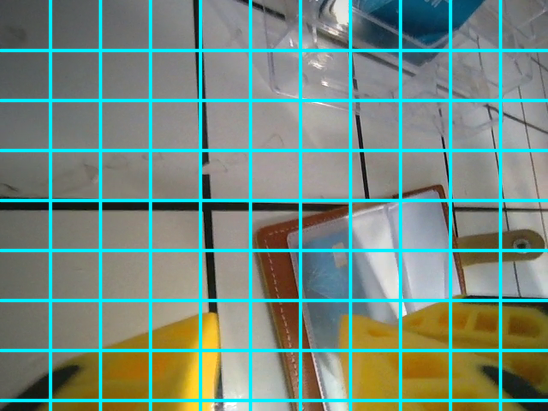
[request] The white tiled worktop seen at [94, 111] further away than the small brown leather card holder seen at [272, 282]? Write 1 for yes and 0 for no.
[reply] 0
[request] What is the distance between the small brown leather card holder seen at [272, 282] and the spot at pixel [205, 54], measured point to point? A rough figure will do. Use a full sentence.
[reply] Measured in 3D, the distance from the small brown leather card holder seen at [272, 282] to the spot at pixel [205, 54] is 4 in.
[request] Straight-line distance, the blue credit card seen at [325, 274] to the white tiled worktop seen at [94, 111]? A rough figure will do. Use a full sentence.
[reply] Measured in 3D, the distance from the blue credit card seen at [325, 274] to the white tiled worktop seen at [94, 111] is 4 in.
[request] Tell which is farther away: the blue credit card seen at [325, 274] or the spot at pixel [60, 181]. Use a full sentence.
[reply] Depth comparison of the blue credit card seen at [325, 274] and the spot at pixel [60, 181]: the farther is the blue credit card seen at [325, 274].
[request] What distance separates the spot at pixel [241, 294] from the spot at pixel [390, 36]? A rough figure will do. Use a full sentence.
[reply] Going straight from the spot at pixel [241, 294] to the spot at pixel [390, 36] covers 6 in.
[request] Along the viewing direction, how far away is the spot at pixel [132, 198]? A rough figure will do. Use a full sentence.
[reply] In camera coordinates, the spot at pixel [132, 198] has a depth of 5 in.
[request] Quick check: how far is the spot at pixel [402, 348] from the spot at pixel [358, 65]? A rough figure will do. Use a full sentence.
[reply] A string stretched from the spot at pixel [402, 348] to the spot at pixel [358, 65] would measure 7 in.
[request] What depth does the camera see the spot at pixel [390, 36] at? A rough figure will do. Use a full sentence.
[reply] The spot at pixel [390, 36] is at a depth of 7 in.
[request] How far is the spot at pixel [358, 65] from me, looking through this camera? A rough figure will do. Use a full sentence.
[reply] From the viewpoint of this photo, the spot at pixel [358, 65] is 8 in away.
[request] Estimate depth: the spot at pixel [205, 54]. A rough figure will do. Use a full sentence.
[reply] The spot at pixel [205, 54] lies at roughly 6 in from the camera.
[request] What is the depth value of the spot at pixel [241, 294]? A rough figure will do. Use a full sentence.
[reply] The estimated depth of the spot at pixel [241, 294] from the camera is 5 in.
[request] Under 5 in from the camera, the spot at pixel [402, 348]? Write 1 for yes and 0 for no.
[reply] 1
